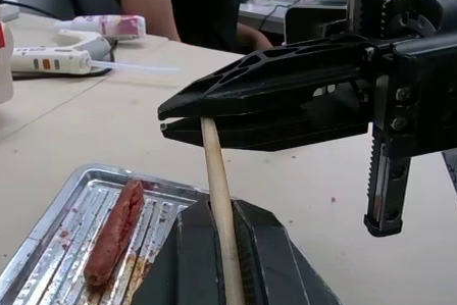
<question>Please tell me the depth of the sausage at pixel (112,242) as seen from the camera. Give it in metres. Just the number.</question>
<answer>0.25</answer>
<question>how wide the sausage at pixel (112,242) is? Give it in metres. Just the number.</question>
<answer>0.02</answer>
